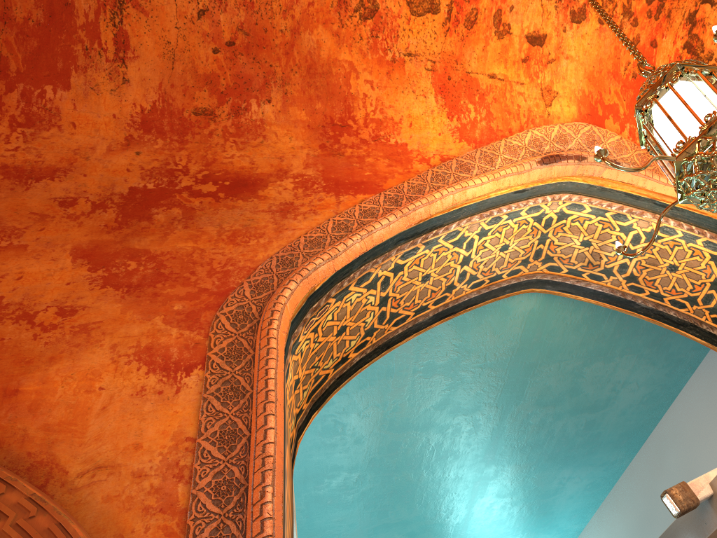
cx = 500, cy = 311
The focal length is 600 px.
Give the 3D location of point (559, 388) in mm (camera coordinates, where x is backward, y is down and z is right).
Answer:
(-6190, 795, 603)

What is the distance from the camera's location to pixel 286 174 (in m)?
3.42

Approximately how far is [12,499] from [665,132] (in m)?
2.82

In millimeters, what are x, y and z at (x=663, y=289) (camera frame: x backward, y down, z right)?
(-4666, -173, 1258)

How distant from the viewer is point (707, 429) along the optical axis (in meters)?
6.43

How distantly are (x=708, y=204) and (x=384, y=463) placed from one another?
477 centimetres

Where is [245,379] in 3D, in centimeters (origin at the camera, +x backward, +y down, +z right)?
(-243, 27, -104)

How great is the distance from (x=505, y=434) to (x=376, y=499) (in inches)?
69.6

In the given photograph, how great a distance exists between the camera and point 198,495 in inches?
81.6

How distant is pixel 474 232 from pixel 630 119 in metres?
1.45

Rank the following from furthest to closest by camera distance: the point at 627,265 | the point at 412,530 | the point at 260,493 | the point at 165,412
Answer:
the point at 412,530, the point at 627,265, the point at 165,412, the point at 260,493

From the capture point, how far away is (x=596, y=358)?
595cm

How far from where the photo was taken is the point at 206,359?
2477 mm

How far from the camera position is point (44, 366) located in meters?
2.32

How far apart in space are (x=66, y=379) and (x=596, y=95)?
3.54 metres

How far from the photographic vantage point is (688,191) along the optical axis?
2736 millimetres

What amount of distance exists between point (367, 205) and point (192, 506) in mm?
1848

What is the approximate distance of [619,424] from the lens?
280 inches

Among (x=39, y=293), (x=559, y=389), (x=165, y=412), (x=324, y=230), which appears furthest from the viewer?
(x=559, y=389)

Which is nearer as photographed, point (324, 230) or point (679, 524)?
point (324, 230)

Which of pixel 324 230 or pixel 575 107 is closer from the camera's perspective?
pixel 324 230

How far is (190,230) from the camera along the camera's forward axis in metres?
2.98

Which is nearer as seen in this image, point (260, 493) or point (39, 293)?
point (260, 493)
